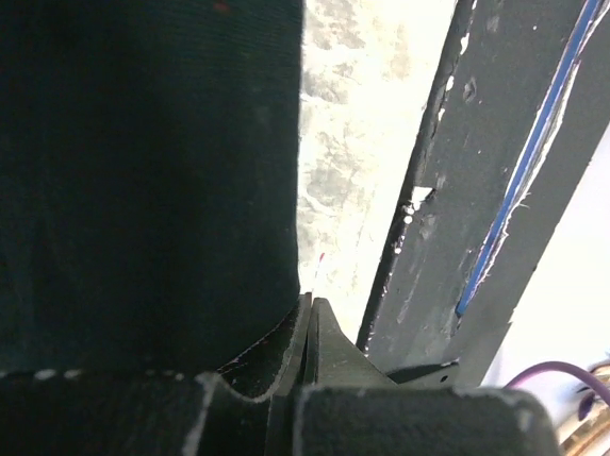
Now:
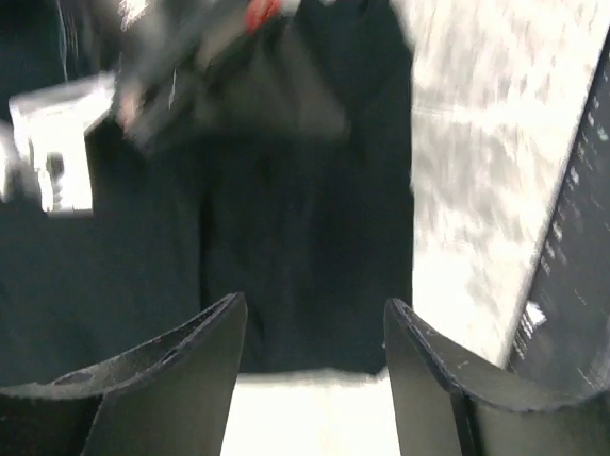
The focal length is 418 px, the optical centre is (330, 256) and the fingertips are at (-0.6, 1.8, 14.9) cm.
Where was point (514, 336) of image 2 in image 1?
[390, 235]
